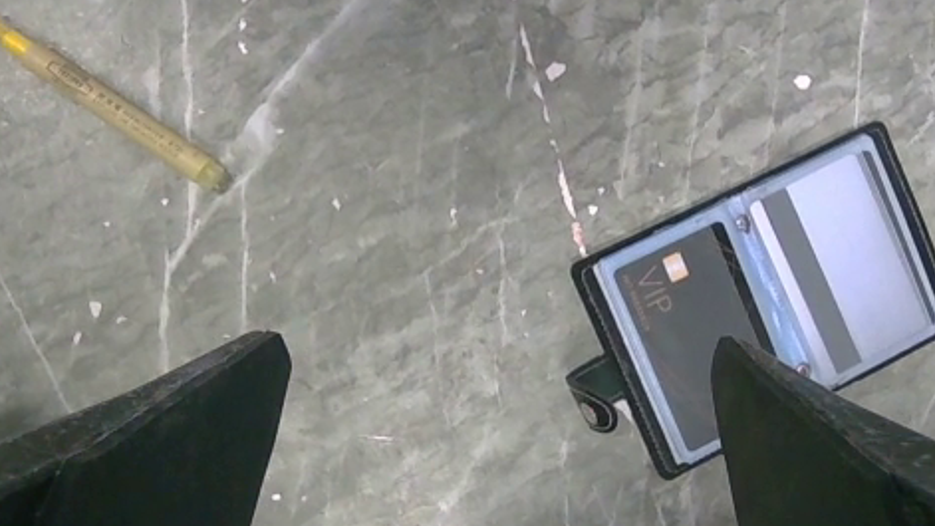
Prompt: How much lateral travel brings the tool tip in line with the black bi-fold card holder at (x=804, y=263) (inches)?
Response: 4.6 right

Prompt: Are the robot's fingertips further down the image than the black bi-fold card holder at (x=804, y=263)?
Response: yes

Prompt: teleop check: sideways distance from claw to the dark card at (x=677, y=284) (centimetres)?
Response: 6.0 right

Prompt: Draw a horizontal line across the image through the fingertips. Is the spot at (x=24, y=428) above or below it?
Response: below

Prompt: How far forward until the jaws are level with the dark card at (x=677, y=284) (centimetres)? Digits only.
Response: 12.3

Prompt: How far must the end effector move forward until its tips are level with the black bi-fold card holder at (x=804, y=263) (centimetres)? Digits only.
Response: 13.7

